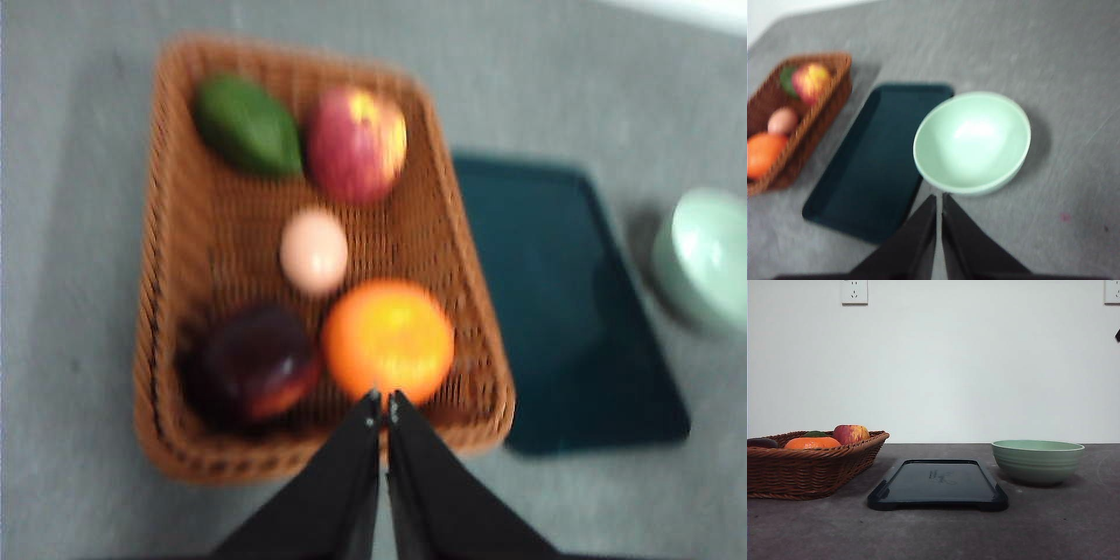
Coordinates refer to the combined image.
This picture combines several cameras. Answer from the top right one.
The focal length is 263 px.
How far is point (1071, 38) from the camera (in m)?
0.416
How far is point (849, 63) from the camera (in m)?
0.472
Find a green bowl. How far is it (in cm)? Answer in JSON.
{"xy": [972, 142], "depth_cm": 36.9}
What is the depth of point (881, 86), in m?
0.489
